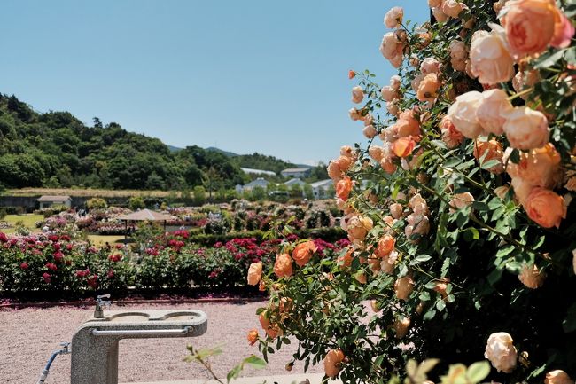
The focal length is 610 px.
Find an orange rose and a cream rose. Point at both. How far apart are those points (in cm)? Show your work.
Orange rose: at (545, 207), depth: about 96.0 cm
Cream rose: at (491, 58), depth: about 95.3 cm
Difference in the image plane: about 24.9 cm
Depth difference = 96.0 - 95.3 = 0.7 cm
Distance = sqrt(difference in the image plane^2 + depth difference^2) = sqrt(24.9^2 + 0.7^2) = 24.9 cm
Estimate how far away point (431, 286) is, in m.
1.03
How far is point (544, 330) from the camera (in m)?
1.01
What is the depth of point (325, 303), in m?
1.09
